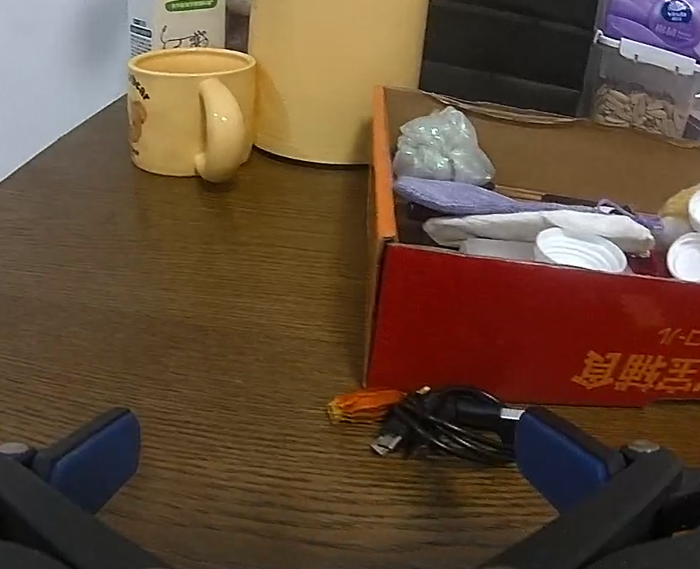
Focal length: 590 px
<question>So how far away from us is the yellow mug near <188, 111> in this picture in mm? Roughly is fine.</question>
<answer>approximately 374 mm</answer>
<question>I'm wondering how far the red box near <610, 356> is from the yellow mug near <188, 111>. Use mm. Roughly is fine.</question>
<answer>approximately 300 mm</answer>
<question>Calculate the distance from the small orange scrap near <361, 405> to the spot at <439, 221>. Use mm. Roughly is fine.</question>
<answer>approximately 106 mm</answer>
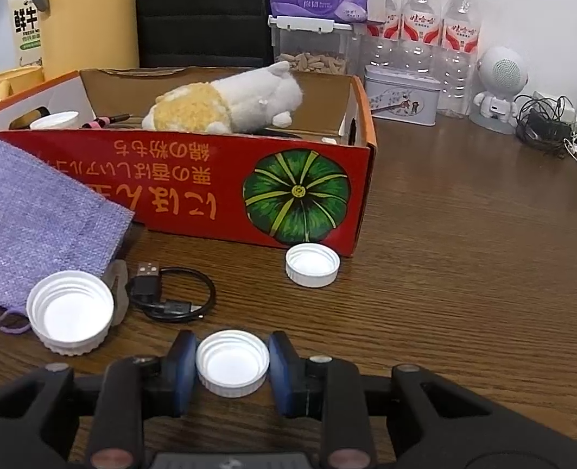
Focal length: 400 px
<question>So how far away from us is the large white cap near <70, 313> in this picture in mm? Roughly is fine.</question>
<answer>approximately 160 mm</answer>
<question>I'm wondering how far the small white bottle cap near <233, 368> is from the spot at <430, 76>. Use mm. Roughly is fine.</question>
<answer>approximately 566 mm</answer>
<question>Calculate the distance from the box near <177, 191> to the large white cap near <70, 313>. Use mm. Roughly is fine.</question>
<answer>approximately 98 mm</answer>
